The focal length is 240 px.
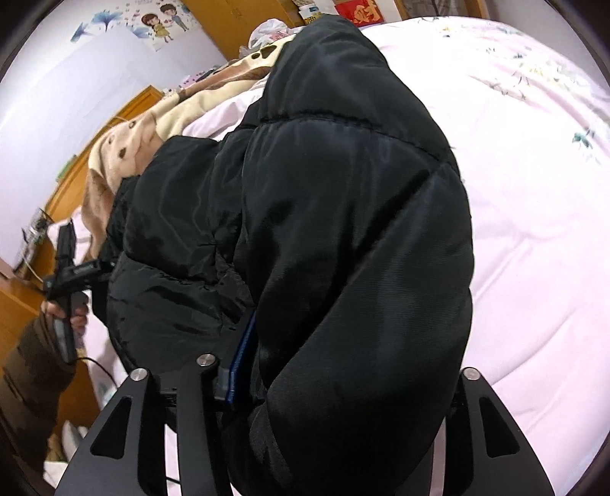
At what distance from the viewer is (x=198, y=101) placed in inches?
21.19
